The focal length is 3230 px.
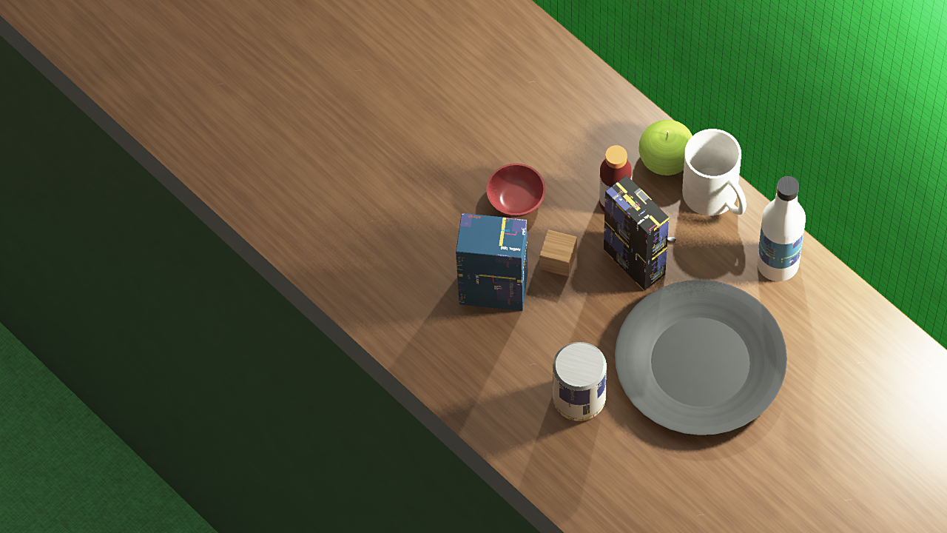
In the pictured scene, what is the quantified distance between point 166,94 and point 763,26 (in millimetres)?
955

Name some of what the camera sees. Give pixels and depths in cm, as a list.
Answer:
- bottle (781, 233): 448.5 cm
- box (492, 261): 447.2 cm

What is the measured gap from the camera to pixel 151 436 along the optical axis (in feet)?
17.083

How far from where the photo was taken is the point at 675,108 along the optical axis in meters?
5.519

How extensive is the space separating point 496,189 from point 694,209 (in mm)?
287

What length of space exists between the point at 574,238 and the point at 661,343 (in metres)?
0.195

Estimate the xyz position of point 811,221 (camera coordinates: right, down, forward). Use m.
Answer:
(0.565, -0.075, 5.411)

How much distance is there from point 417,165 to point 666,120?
0.369 m

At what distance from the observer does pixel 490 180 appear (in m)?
4.665

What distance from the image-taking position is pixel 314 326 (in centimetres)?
404.5

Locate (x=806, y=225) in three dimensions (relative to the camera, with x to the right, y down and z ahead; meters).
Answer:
(0.560, -0.069, 5.435)

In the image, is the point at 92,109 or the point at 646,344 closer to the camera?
the point at 92,109

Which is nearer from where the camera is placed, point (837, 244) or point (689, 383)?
point (689, 383)

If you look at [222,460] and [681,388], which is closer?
[681,388]

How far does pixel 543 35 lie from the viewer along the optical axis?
4806mm

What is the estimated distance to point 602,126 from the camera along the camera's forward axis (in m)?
4.733

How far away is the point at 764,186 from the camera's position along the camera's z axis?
5.458 m

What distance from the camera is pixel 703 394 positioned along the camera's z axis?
4529 millimetres
